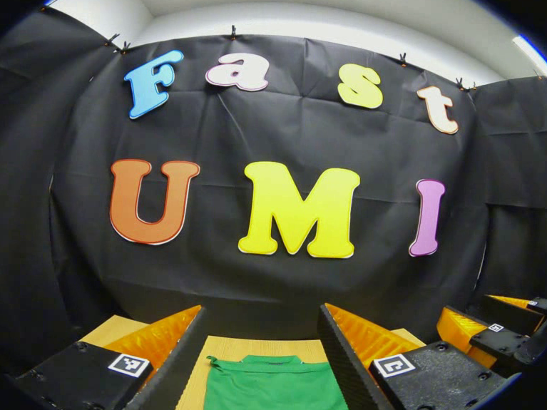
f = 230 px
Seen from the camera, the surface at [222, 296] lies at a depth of 60.8 cm.
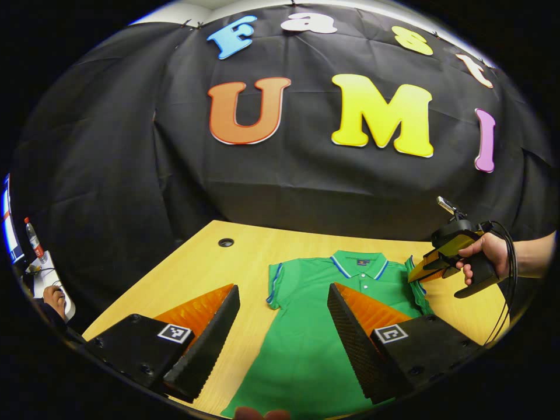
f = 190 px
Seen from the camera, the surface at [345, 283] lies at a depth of 40.6 cm.
